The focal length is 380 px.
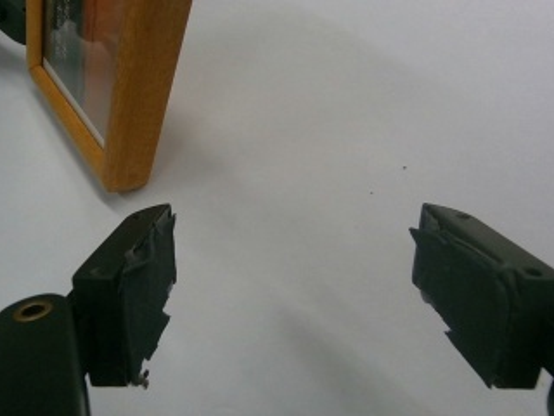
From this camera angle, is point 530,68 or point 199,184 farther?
point 530,68

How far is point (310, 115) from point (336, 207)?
0.07m

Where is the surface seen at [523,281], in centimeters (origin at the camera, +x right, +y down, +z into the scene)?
(4.2, 1.3, 6.6)

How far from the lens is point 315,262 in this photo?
169mm

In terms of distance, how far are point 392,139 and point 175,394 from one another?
168 millimetres

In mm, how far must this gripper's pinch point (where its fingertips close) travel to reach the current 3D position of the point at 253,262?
60

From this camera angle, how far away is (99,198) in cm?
18.5

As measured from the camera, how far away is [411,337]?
152 mm

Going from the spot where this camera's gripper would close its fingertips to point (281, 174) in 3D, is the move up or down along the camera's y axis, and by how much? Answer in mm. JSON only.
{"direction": "up", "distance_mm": 24}

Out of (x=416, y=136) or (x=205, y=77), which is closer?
(x=416, y=136)

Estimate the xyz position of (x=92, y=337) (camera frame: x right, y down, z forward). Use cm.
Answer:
(-3.4, 2.4, 6.7)

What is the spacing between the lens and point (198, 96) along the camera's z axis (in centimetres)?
23.2

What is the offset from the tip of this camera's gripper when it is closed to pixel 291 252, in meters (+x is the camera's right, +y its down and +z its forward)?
(0.002, 0.014, 0.059)

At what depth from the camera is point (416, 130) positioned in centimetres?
22.0

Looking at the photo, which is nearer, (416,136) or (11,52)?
(416,136)

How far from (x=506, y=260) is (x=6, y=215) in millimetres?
204

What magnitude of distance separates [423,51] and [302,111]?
11.2 centimetres

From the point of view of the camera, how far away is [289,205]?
18.6cm

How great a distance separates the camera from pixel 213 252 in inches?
6.69

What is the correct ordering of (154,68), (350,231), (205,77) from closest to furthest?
(154,68)
(350,231)
(205,77)

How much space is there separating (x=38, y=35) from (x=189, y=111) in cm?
9.4

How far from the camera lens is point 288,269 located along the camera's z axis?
0.17 meters

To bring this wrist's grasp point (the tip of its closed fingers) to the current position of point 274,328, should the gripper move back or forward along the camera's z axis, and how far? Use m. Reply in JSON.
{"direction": "forward", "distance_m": 0.038}

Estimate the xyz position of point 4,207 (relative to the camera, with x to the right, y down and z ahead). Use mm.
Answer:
(-135, 0, 180)

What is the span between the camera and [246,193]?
0.19 metres

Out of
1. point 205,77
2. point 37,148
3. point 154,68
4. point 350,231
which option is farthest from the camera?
point 205,77

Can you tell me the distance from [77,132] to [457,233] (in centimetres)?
18.2
